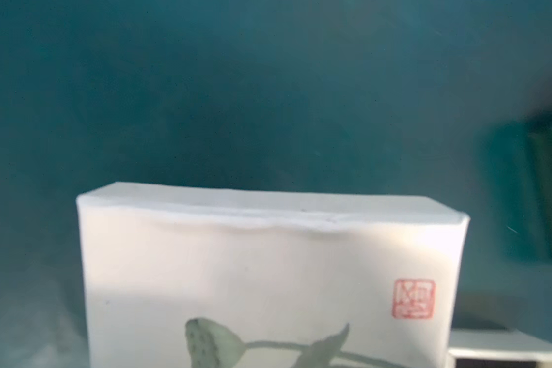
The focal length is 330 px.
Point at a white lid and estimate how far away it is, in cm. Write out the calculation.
Pixel: (269, 304)
Endpoints: (87, 321), (450, 321)
Size in the image = 450 - 87 = 363 px
Real size ≈ 7.7 cm
Depth = focal length × real size / size in the image = 330 × 7.7 / 363 = 7.0 cm
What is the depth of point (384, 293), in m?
0.068
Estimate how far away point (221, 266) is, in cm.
6.7
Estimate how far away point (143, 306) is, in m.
0.069
